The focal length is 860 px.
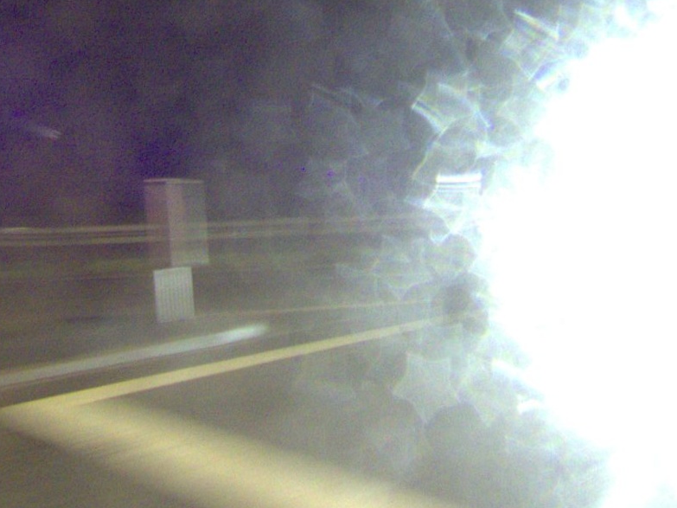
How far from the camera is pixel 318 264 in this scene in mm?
14664

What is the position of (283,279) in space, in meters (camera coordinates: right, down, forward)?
(-0.78, 0.34, 12.02)

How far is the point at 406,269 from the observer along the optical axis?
13.0 meters

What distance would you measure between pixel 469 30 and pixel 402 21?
12.0 ft

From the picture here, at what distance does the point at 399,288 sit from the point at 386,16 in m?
28.8

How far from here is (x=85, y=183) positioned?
21538 millimetres

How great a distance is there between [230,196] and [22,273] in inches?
359

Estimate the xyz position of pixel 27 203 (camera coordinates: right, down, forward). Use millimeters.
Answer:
(-6835, -1013, 18187)

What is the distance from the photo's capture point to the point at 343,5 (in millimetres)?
37114

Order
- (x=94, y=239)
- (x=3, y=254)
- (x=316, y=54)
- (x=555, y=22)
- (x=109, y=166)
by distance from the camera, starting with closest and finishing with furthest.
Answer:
(x=94, y=239) → (x=3, y=254) → (x=109, y=166) → (x=555, y=22) → (x=316, y=54)

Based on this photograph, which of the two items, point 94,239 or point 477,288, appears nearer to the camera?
point 477,288

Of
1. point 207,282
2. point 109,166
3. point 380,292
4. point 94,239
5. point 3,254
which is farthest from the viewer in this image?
point 109,166

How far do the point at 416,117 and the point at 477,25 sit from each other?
198 inches

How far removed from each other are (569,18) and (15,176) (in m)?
21.1

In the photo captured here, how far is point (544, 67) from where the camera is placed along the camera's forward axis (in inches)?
1296

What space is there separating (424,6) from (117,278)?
1056 inches

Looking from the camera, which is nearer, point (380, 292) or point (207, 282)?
point (380, 292)

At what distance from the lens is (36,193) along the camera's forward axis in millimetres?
18472

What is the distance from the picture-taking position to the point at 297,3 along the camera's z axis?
36.1 meters

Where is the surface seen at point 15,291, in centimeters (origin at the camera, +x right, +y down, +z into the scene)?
(-438, 51, 1136)

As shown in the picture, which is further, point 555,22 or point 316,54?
point 316,54

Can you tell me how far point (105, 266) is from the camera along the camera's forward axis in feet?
44.9

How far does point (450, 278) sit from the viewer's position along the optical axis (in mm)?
11588
